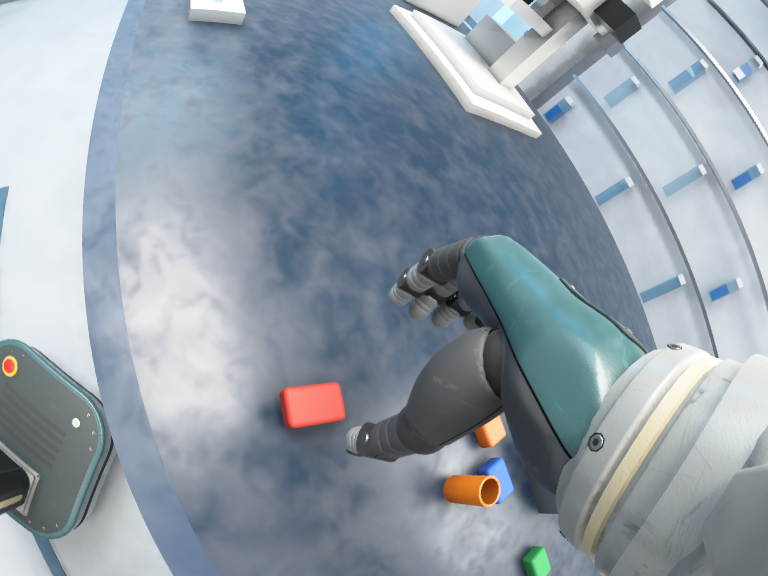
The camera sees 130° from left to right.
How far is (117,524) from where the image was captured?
0.56m

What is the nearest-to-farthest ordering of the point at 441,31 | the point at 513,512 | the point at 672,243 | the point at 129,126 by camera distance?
the point at 129,126 < the point at 513,512 < the point at 441,31 < the point at 672,243

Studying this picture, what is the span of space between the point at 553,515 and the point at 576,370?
501mm

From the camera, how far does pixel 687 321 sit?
1.60m

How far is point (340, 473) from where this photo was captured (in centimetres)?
26.9

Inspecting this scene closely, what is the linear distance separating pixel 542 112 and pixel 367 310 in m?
2.59

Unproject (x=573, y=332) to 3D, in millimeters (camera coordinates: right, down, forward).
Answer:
(46, 11, 73)

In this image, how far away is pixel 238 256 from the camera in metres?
0.30

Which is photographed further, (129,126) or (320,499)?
(129,126)

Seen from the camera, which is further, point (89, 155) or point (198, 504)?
point (89, 155)

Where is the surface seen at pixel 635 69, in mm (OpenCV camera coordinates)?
(1716, -1491, 1503)

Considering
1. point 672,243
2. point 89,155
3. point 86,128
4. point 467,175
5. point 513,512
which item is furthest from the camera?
point 672,243

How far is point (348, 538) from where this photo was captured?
24.4 cm

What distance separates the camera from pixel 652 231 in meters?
1.73

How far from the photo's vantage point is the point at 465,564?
0.29 m

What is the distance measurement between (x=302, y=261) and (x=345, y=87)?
1.159ft

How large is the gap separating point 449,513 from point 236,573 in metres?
0.23

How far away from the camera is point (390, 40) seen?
0.70m

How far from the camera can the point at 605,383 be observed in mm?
62

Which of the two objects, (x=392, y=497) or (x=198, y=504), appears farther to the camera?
(x=392, y=497)

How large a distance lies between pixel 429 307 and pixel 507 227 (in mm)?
441

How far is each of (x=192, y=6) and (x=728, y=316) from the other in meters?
2.79

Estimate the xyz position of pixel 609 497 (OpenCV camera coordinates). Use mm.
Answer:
(43, 40, 45)
